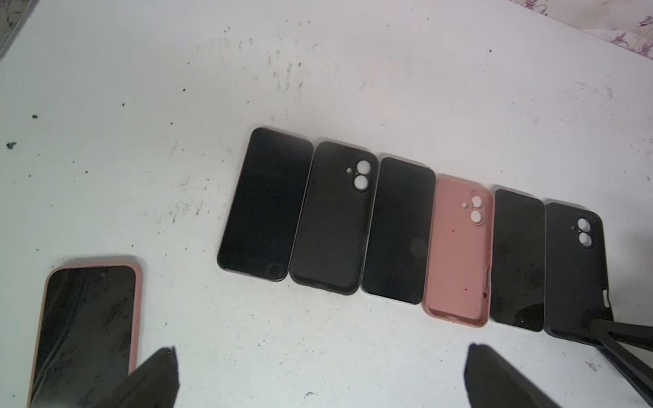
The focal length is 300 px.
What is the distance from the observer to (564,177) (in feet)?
1.319

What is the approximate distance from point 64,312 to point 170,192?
12.6cm

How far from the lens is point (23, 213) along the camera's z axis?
0.272 m

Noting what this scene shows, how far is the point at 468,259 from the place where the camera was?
34.6 centimetres

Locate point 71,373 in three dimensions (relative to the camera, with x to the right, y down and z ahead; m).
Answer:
(-0.209, 0.130, 0.245)

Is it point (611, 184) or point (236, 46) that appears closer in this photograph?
point (236, 46)

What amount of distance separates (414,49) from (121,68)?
0.359 meters

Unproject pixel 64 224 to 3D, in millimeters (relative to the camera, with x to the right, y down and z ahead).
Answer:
(-246, 18, 276)

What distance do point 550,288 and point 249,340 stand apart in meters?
0.348

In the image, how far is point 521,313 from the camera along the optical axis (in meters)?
0.342

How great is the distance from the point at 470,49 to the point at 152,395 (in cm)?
49.4

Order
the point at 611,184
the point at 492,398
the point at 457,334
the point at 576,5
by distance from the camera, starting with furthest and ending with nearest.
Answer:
the point at 576,5 > the point at 611,184 > the point at 457,334 > the point at 492,398

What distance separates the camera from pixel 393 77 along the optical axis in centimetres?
38.5

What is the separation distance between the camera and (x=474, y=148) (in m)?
0.385

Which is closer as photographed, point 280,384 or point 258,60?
point 280,384

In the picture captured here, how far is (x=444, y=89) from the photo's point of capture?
397mm

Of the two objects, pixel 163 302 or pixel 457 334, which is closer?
pixel 163 302

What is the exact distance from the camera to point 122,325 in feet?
0.850

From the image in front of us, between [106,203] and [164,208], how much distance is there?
52mm

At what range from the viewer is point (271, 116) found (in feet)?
1.116

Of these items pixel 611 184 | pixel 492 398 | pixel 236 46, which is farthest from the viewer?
pixel 611 184

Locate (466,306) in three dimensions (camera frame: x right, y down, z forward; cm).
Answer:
(15.4, 10.6, 33.3)

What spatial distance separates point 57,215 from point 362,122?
1.069 ft
